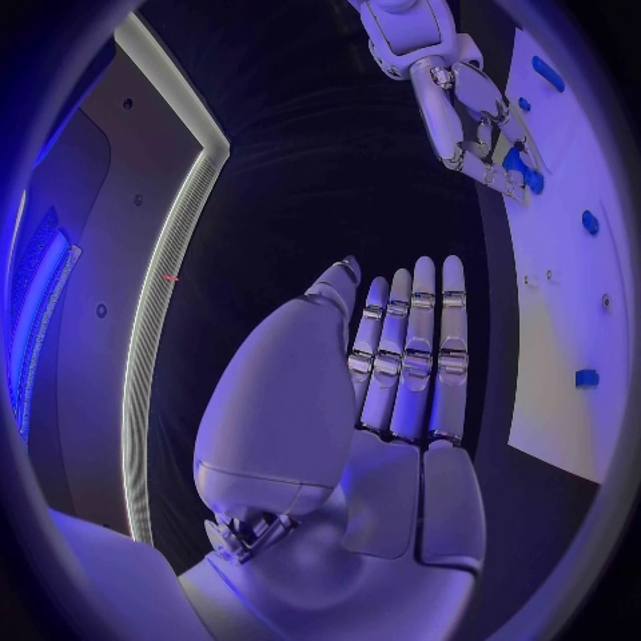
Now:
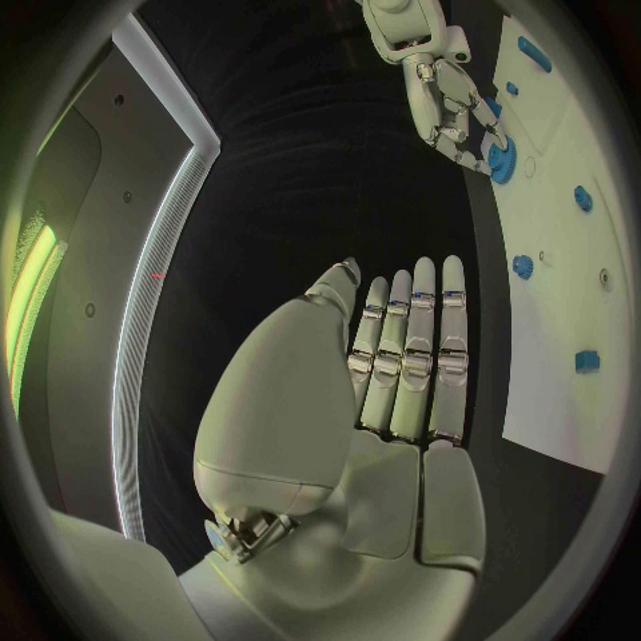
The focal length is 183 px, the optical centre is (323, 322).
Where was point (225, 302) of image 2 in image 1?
[236, 305]
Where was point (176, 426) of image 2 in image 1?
[186, 426]
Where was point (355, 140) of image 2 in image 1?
[365, 145]
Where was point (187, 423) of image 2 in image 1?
[197, 423]
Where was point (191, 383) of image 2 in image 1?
[202, 384]
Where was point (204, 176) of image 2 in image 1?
[214, 179]
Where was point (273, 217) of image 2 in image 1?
[283, 221]
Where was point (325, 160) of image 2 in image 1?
[335, 165]
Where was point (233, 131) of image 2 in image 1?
[242, 134]
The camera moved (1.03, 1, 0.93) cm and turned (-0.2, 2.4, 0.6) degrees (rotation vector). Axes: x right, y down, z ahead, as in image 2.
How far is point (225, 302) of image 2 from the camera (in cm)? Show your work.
Match in image 1: (236, 305)
Lens distortion: too large to triangulate
Depth ≈ 71.5 cm
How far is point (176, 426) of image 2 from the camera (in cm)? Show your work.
Match in image 1: (186, 426)
Lens distortion: too large to triangulate
Depth ≈ 67.4 cm
